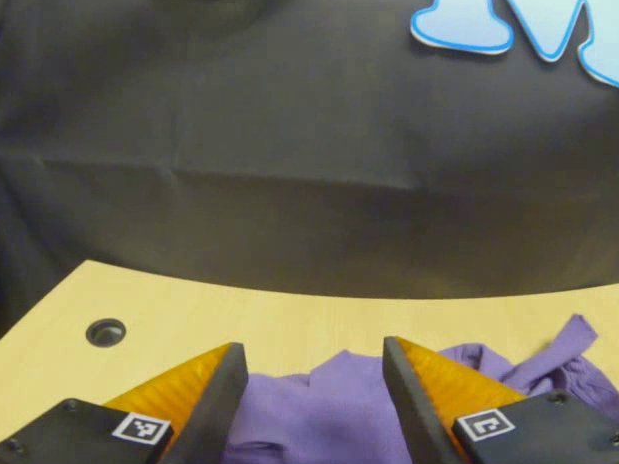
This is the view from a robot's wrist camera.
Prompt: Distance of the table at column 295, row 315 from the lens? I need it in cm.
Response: Approximately 41.0 centimeters.

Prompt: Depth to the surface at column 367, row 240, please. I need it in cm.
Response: It's 40.3 centimeters away.

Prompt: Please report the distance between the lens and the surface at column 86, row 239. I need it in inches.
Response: That's 19.9 inches.

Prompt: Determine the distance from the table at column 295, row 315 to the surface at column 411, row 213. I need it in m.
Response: They're about 0.210 meters apart.

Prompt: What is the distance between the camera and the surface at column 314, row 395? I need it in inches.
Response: Close to 11.1 inches.

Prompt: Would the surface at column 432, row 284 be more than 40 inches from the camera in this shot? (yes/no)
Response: no

